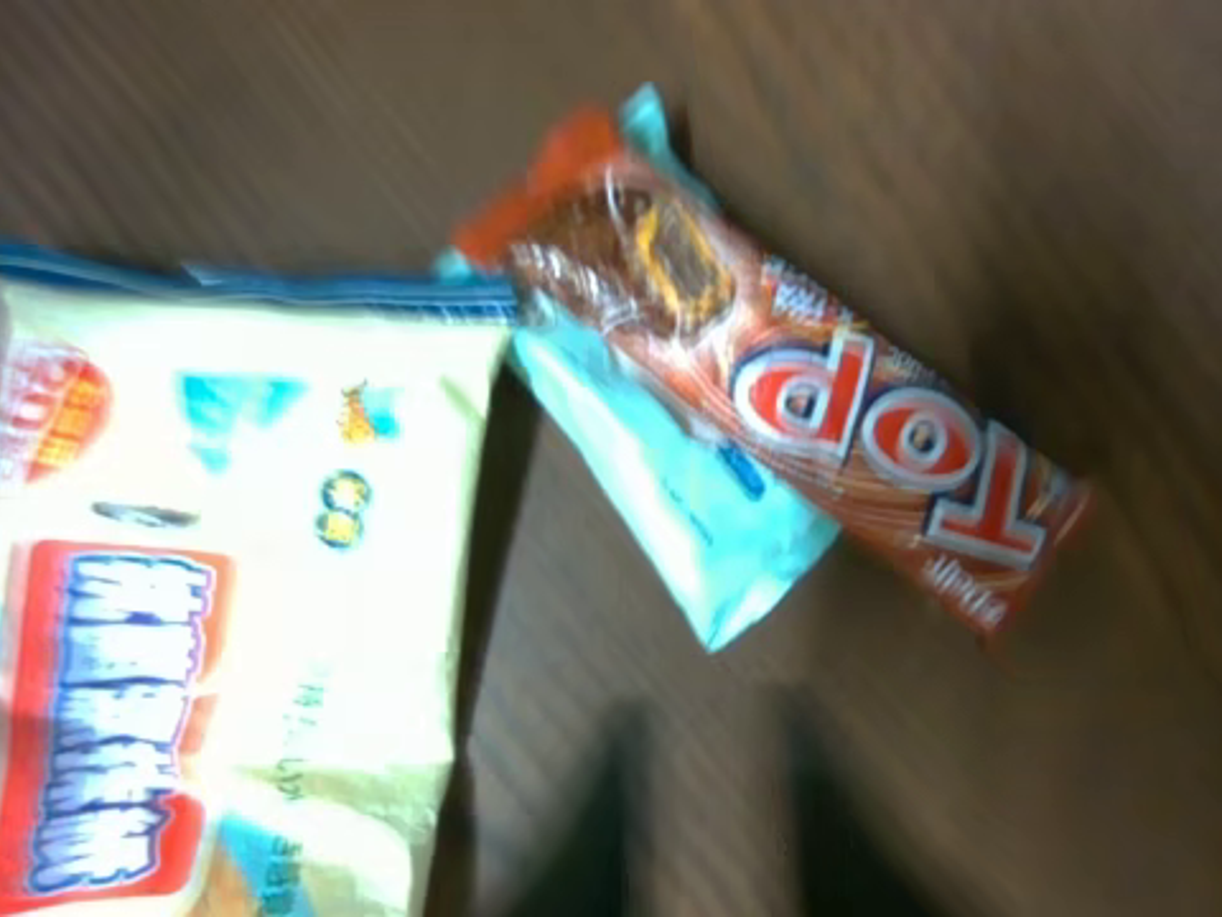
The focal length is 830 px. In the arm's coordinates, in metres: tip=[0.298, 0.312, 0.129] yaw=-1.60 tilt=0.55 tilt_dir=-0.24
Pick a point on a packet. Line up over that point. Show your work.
Packet: pixel (199, 625)
Going straight down, the gripper lands at: (621, 630)
Gap right in the picture ≈ -0.098 m
Gap up in the picture ≈ 0.004 m
Picture right, in the arm's axes = (cos(yaw), sin(yaw)) = (cos(-1.60), sin(-1.60)) = (-0.029, -1.000)
Picture up, in the arm's axes = (-sin(yaw), cos(yaw)) = (1.000, -0.029)
Move = gap right * picture right + gap up * picture up = -0.098 * (-0.029, -1.000) + 0.004 * (1.000, -0.029) = (0.007, 0.098) m
Goal = tip + move = (0.298, 0.312) + (0.007, 0.098) = (0.305, 0.410) m
Length of the move = sqrt(0.007^2 + 0.098^2) = 0.098 m
Already lined up (within 0.02 m)? 0.098 >= 0.02, so no
